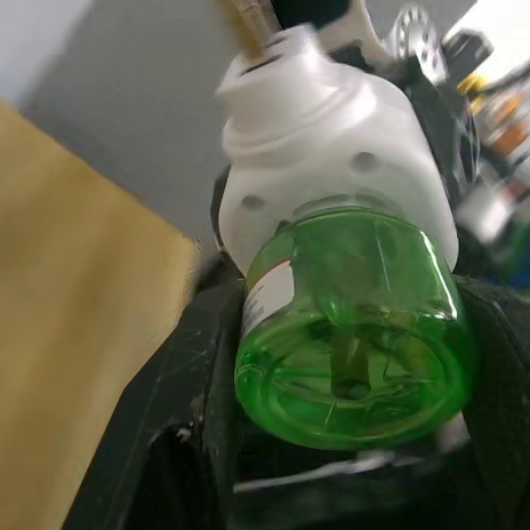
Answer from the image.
Prompt: How much is the width of the green bottle (mm)?
Response: 39 mm

Prompt: Compute the depth of the green bottle in camera coordinates. Answer in mm.
Response: 70 mm

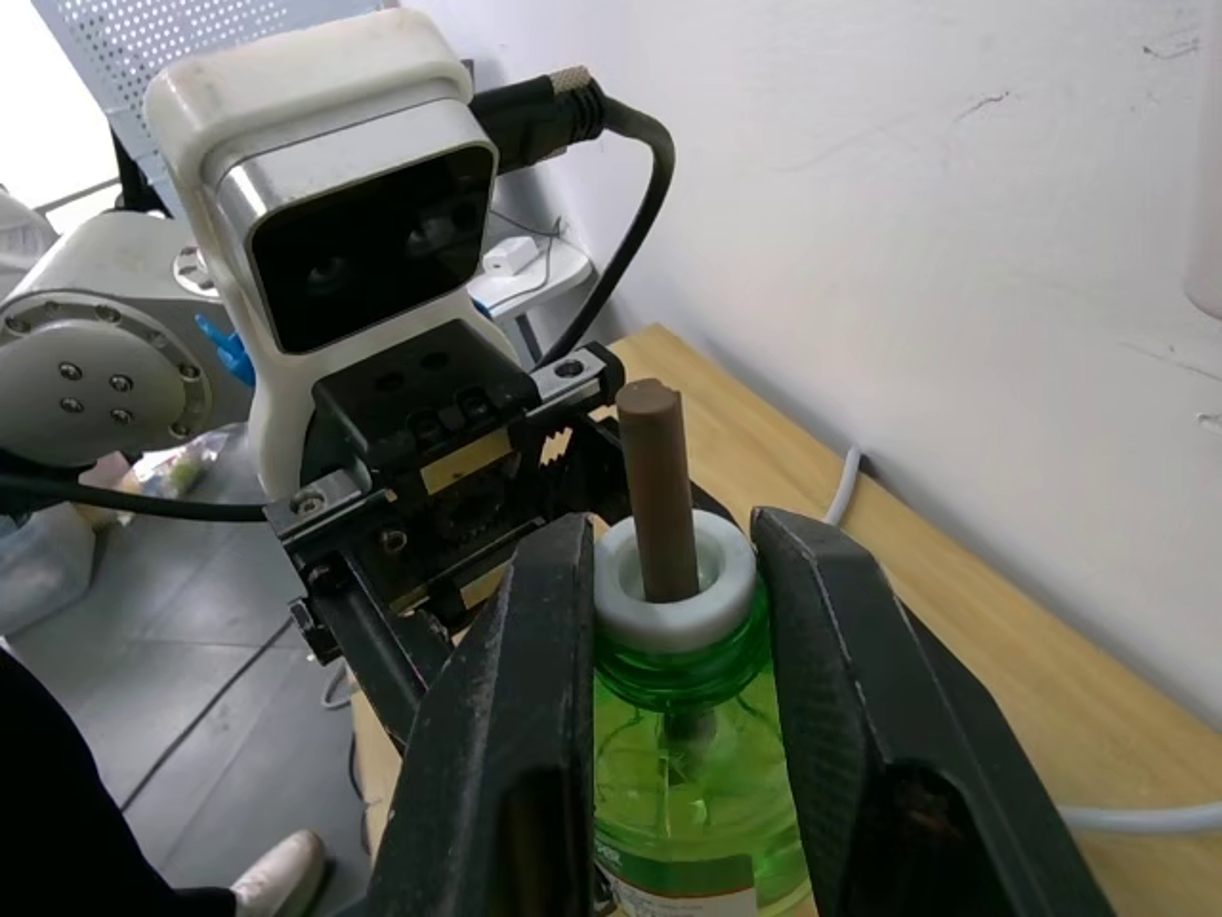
Prompt: Compute the depth of the brown wick in camera coordinates. Answer in mm.
Response: 83 mm

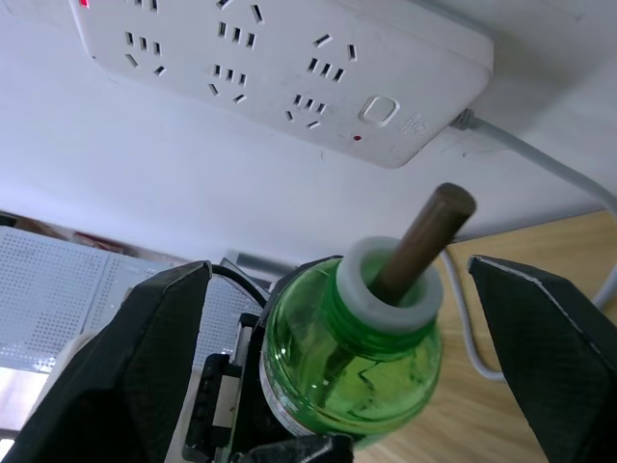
Prompt: Compute the depth of the brown wick in camera coordinates. Answer in mm.
Response: 69 mm

